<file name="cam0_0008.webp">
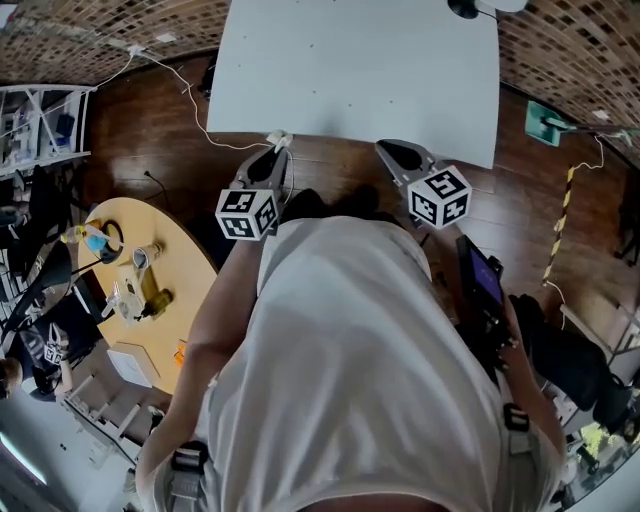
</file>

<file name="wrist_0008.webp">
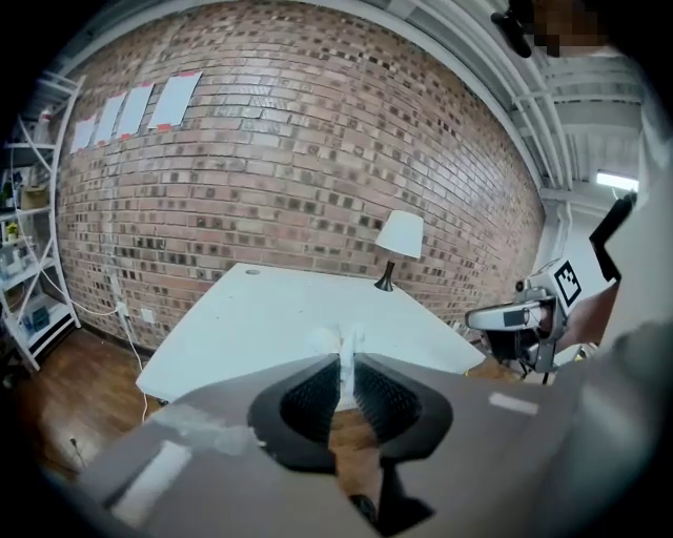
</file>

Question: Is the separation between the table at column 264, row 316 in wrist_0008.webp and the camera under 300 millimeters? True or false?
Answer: False

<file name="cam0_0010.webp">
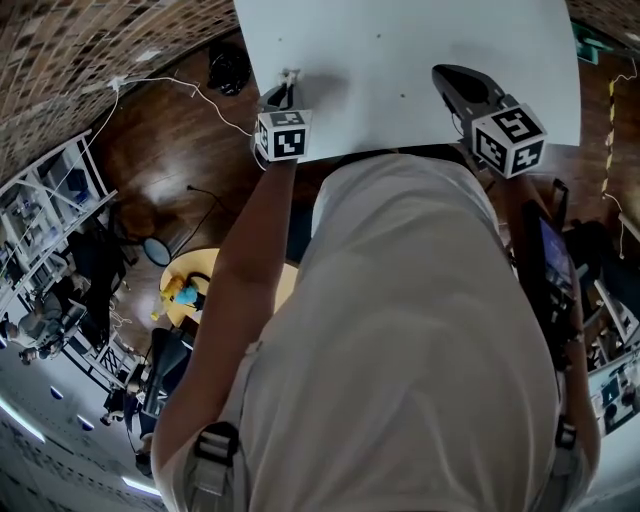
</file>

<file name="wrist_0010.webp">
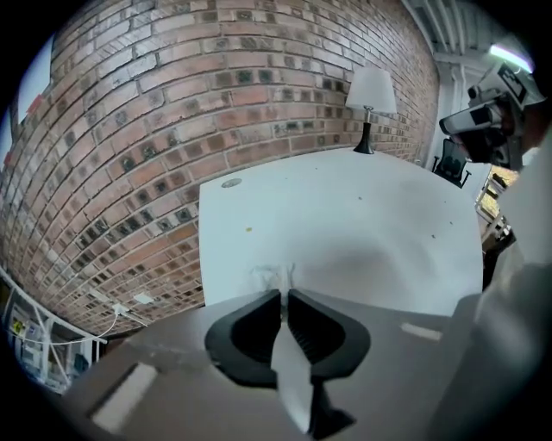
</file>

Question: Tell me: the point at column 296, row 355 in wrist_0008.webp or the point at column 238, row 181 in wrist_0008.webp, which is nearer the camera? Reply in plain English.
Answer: Comparing the point at column 296, row 355 in wrist_0008.webp with the point at column 238, row 181 in wrist_0008.webp, the nearer to the camera is the point at column 296, row 355 in wrist_0008.webp.

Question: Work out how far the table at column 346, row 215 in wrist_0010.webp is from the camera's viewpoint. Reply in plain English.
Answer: The depth of the table at column 346, row 215 in wrist_0010.webp is 190 millimeters.

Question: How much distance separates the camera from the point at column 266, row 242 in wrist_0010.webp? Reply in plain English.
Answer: Measured from the camera, the point at column 266, row 242 in wrist_0010.webp is 169 millimeters away.

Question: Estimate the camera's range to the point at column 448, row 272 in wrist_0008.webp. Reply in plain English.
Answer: From where the picture was taken, the point at column 448, row 272 in wrist_0008.webp is about 1029 millimeters away.

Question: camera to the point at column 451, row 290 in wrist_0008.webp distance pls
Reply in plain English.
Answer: Measured from the camera, the point at column 451, row 290 in wrist_0008.webp is 1111 millimeters away.

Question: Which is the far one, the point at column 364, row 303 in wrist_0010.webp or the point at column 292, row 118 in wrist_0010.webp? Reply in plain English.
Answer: In terms of distance to the camera, between the point at column 364, row 303 in wrist_0010.webp and the point at column 292, row 118 in wrist_0010.webp the larger belongs to the point at column 292, row 118 in wrist_0010.webp.

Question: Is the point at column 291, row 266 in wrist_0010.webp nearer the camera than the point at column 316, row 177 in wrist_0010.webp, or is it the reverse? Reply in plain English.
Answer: In the comparison between the point at column 291, row 266 in wrist_0010.webp and the point at column 316, row 177 in wrist_0010.webp, the closer to the camera is the point at column 291, row 266 in wrist_0010.webp.

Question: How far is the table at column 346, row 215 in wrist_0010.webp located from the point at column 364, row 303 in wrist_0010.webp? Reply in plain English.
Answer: The table at column 346, row 215 in wrist_0010.webp and the point at column 364, row 303 in wrist_0010.webp are 130 millimeters apart.

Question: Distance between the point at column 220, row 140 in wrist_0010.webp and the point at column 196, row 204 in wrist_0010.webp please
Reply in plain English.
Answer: Measured point to point, the point at column 220, row 140 in wrist_0010.webp and the point at column 196, row 204 in wrist_0010.webp are 227 millimeters apart.

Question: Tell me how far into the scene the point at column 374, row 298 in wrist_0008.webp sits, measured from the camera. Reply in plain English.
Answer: The estimated depth of the point at column 374, row 298 in wrist_0008.webp from the camera is 621 millimeters.

